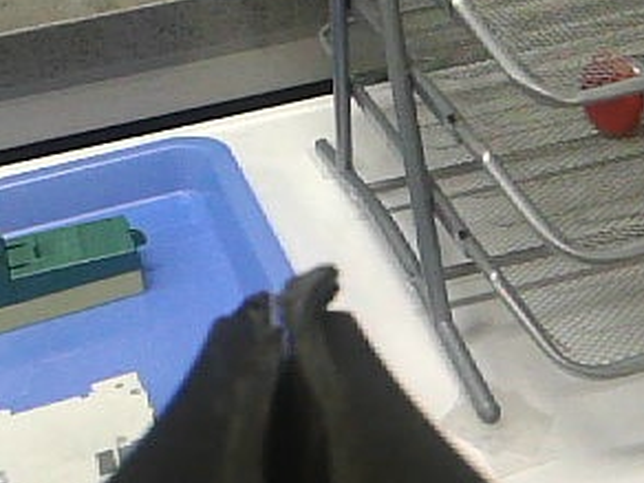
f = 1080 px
| the surface at 537,395 z distance from camera | 49.8 cm |
| real distance the surface at 140,179 to the surface at 603,12 | 31.6 cm |
| the surface at 603,12 depth value | 47.5 cm |
| relative depth the surface at 140,179 wrt the surface at 192,316 | 10.2 cm |
